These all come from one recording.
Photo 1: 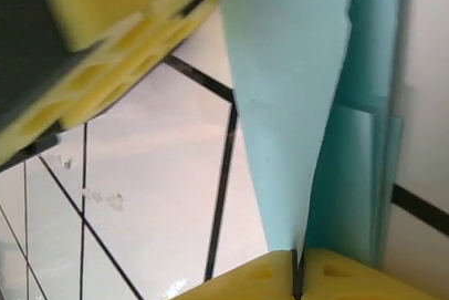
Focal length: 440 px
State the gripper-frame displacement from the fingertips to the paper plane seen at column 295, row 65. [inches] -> 0.0 left, 1.6 up, 0.7 forward
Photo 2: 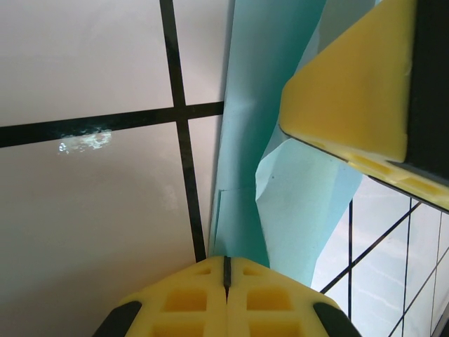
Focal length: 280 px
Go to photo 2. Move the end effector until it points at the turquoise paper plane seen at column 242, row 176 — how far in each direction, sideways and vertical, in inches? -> 0.2 right, 1.1 up
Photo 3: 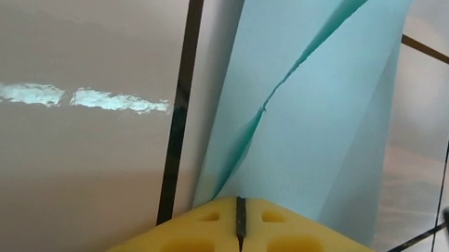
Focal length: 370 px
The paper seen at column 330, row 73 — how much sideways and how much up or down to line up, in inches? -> 1.1 right, 0.9 up
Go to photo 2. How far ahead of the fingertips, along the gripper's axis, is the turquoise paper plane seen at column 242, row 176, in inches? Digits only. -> 0.7
